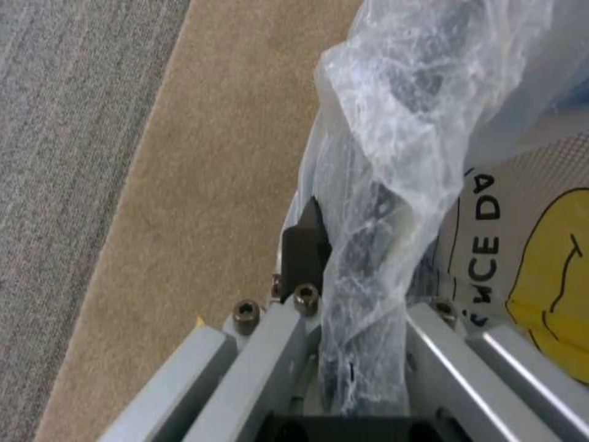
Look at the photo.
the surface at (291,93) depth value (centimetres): 44
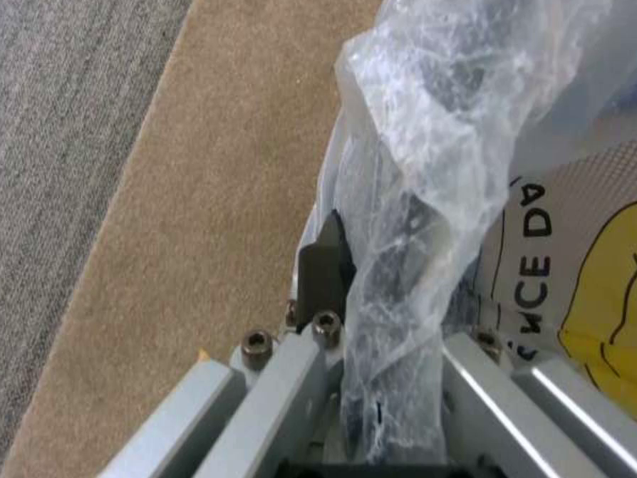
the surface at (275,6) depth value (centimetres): 45
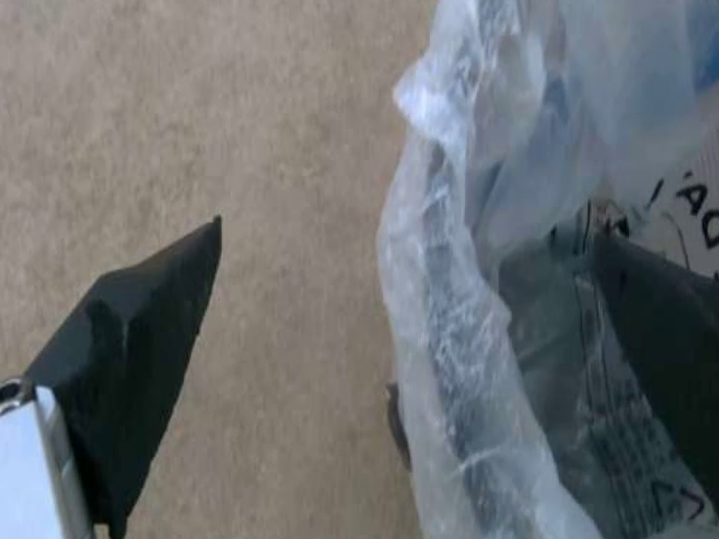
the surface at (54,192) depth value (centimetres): 45
